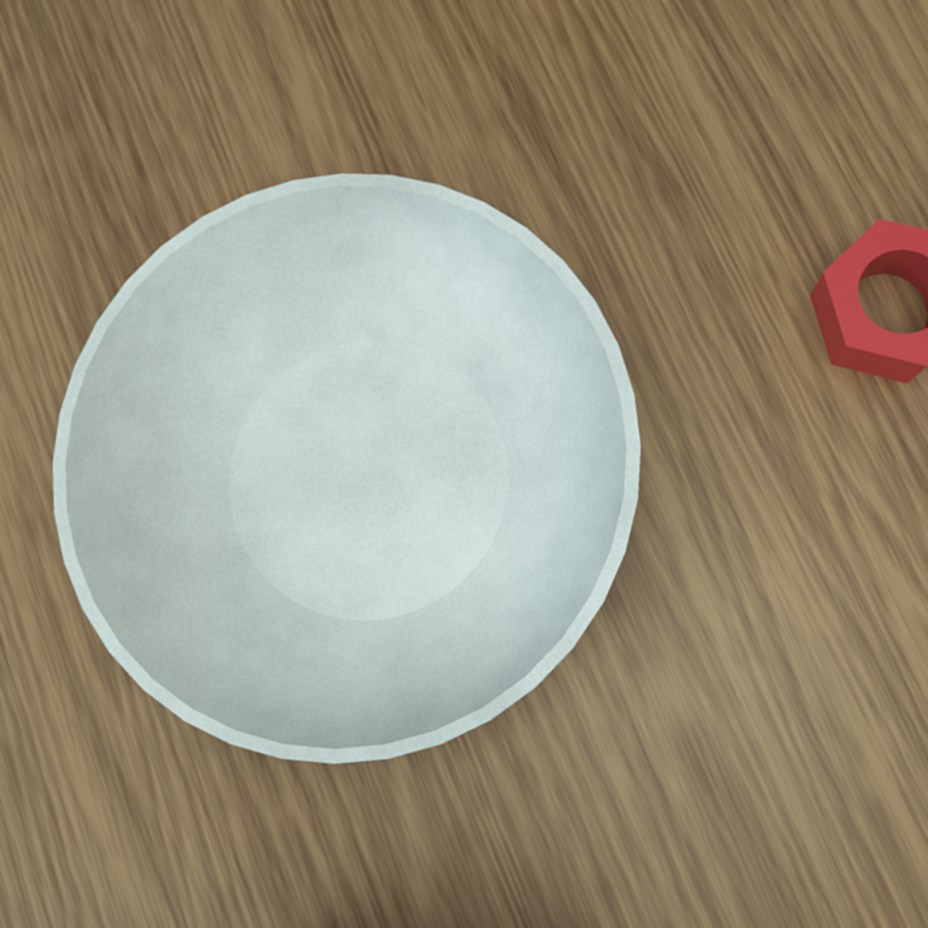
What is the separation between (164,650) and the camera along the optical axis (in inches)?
9.90

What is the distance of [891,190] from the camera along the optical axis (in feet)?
0.92

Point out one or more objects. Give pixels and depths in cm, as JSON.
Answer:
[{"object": "bowl", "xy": [346, 468], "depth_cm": 27.9}]

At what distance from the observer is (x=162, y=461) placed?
0.896 ft

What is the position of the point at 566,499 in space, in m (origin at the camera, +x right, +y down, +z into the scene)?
(0.024, 0.008, 0.259)

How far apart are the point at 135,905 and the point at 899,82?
0.922 feet

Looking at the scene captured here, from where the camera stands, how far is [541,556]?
0.850ft

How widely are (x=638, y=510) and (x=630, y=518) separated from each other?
37 mm

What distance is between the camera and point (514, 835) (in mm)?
263

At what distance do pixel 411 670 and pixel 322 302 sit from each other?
0.309 feet

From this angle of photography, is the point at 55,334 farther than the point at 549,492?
Yes

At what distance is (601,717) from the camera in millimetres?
265

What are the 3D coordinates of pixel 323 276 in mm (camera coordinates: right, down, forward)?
(-35, -47, 276)

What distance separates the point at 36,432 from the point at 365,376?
0.09m

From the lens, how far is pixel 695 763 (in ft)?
0.86

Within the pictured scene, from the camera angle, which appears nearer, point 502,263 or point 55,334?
point 502,263

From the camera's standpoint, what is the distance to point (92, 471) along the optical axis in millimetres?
259
